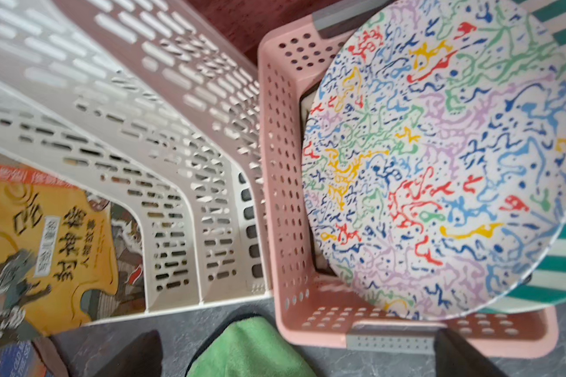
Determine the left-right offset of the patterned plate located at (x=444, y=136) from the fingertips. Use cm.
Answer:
11.9 centimeters right
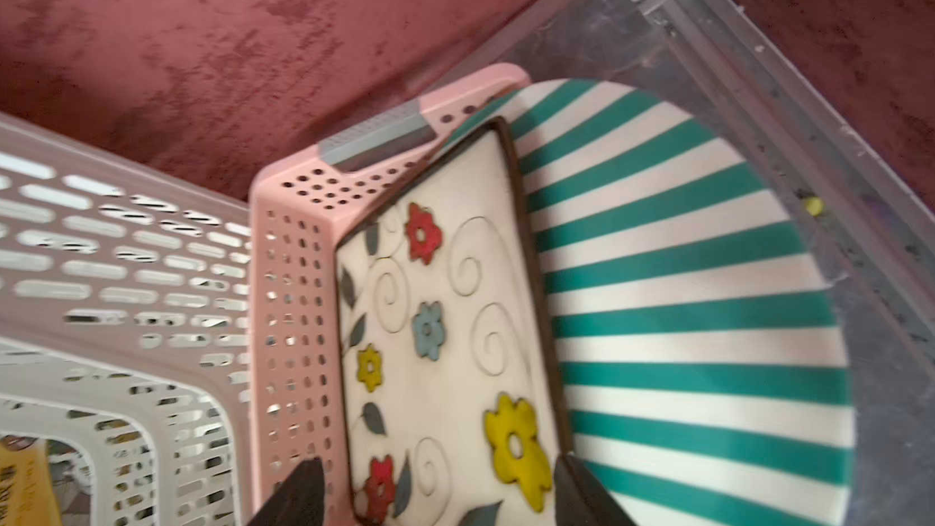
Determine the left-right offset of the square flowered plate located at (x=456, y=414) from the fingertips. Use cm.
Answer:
1.2 centimeters right
